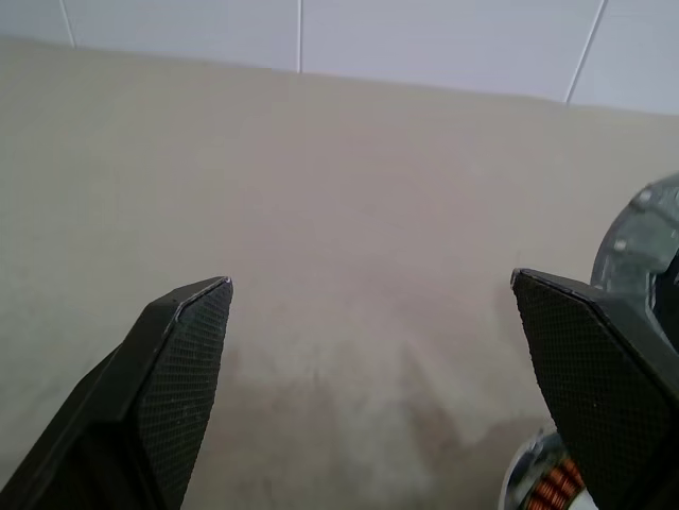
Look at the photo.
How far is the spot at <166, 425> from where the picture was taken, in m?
0.066
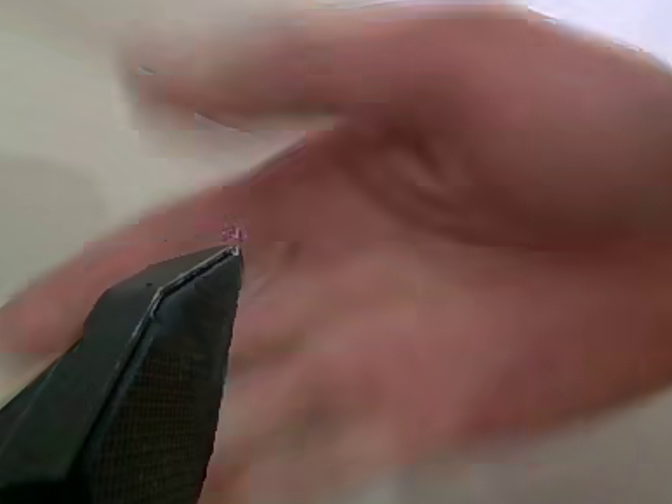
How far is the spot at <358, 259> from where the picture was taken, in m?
0.157
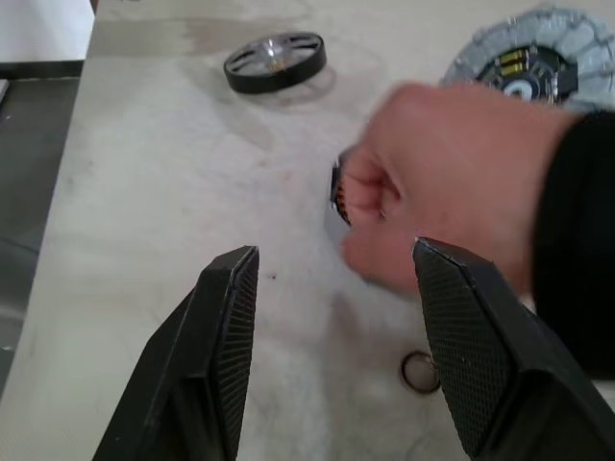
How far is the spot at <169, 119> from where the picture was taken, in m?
0.282
